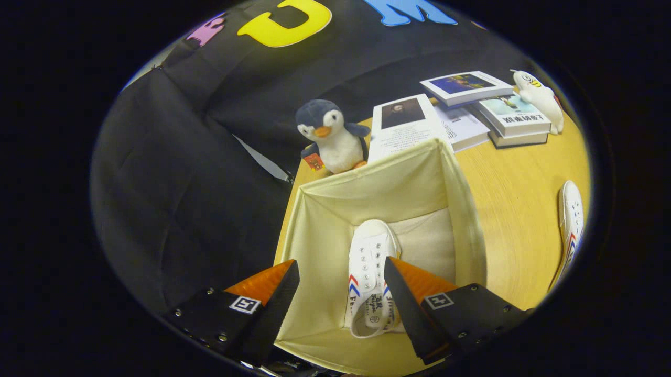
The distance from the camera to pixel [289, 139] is 80.6 centimeters.
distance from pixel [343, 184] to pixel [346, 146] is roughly 20.3 centimeters
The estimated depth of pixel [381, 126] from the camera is 37.7 centimeters.
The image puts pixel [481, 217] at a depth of 21.1 centimeters.
